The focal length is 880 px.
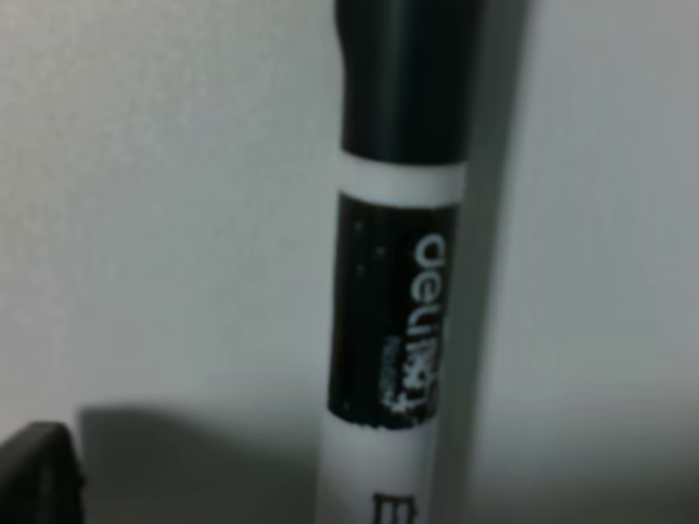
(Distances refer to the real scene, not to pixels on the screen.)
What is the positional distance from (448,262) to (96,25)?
0.051 m

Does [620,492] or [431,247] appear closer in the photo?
[431,247]

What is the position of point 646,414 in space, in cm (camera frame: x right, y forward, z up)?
(4.0, 11.9, -2.1)

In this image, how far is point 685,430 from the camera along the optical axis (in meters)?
0.119

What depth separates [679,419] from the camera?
11.9 centimetres

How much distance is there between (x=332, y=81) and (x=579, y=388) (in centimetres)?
5.2

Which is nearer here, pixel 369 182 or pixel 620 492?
pixel 369 182

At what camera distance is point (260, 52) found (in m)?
0.108

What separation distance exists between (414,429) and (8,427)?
59 mm

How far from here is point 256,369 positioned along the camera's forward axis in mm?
121

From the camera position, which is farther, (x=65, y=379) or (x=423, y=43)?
(x=65, y=379)

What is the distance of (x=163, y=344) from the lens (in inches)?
4.76

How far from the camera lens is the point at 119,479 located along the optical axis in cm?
12.8

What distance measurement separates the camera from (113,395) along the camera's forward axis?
0.124 metres

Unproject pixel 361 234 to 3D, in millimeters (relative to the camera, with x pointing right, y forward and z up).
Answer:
(1, 98, 3)

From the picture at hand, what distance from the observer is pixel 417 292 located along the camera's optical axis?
0.329 ft

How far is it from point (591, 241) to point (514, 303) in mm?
13

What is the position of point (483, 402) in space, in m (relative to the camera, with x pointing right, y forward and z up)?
(0.018, 0.120, -0.019)

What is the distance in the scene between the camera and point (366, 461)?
0.107 metres

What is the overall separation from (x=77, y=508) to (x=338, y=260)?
5.1 cm

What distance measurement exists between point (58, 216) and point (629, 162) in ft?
0.240
